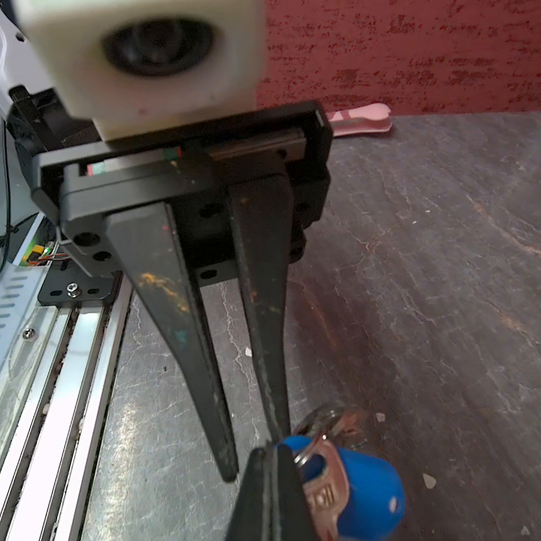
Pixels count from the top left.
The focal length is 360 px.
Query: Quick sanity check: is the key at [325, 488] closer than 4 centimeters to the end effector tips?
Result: yes
